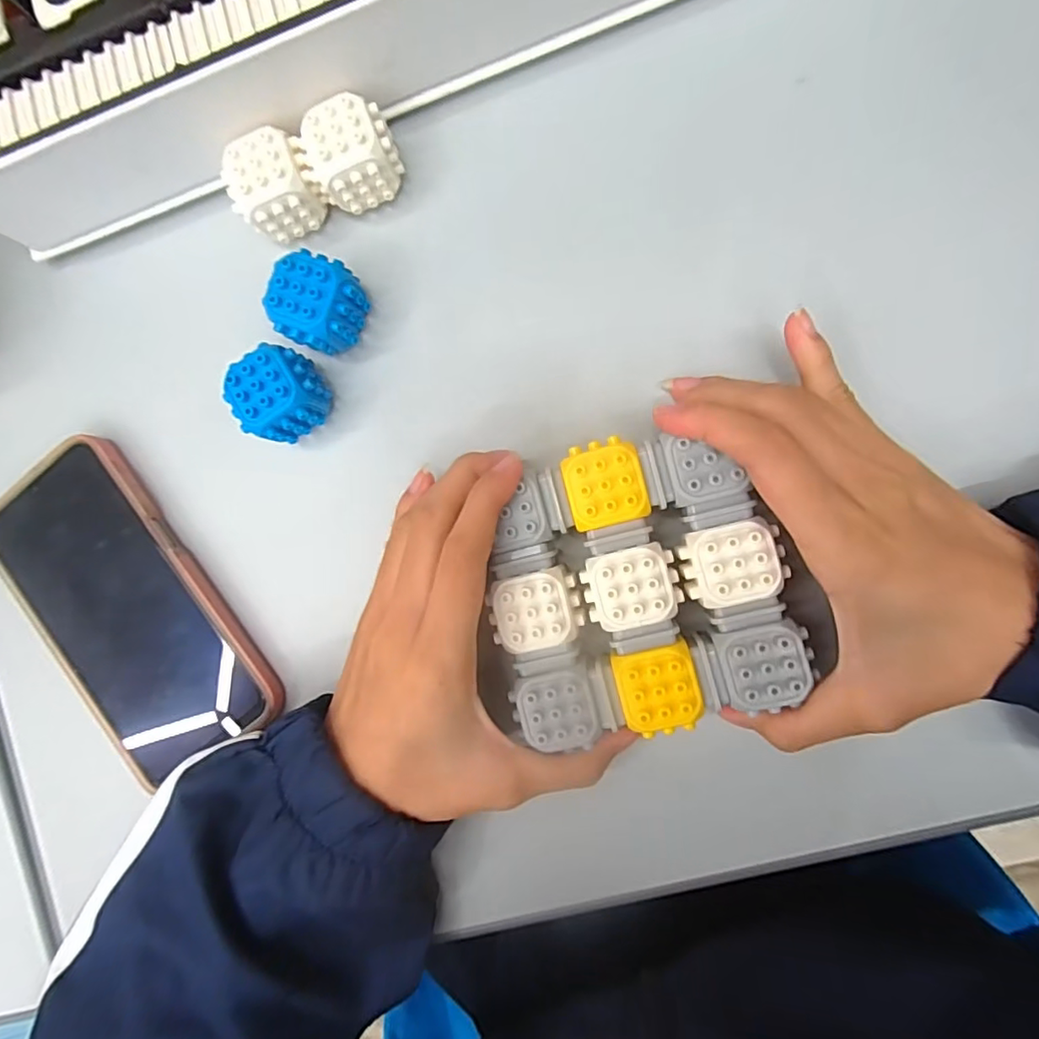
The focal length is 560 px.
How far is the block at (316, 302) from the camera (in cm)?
24.9
